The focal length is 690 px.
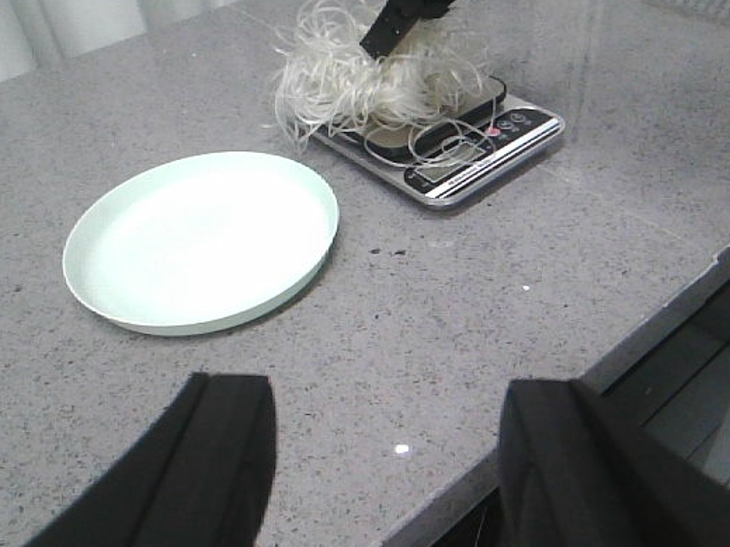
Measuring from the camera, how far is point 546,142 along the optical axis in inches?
20.39

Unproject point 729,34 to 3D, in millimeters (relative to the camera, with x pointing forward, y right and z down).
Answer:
(656, 353, -232)

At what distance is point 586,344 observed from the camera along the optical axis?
0.394 metres

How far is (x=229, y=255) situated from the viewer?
0.474 m

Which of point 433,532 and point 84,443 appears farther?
point 84,443

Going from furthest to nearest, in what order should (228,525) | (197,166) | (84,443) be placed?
1. (197,166)
2. (84,443)
3. (228,525)

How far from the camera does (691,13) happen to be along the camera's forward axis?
0.697m

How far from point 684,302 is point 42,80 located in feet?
2.098

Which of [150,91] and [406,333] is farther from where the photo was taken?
[150,91]

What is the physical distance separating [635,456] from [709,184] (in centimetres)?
46.6

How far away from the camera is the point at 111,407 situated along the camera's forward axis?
395 millimetres

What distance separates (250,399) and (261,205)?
0.418 meters

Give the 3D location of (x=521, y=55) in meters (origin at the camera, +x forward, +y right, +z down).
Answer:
(0.666, 0.153, -0.213)

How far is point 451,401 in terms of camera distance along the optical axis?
0.373m

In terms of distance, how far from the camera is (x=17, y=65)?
28.85 inches

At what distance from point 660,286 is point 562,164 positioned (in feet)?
0.464

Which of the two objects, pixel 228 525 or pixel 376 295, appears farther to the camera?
pixel 376 295

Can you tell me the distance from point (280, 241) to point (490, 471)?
21.4 cm

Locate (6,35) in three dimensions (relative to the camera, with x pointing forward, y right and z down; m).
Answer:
(0.714, -0.363, -0.241)

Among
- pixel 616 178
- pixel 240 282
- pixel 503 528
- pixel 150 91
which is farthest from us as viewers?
pixel 150 91

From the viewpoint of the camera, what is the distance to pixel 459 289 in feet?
1.428

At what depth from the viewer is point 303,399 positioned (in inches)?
15.14

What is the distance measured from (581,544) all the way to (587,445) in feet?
0.061
